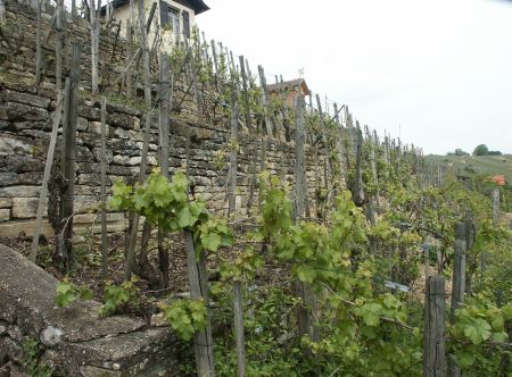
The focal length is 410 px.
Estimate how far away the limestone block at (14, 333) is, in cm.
277.7
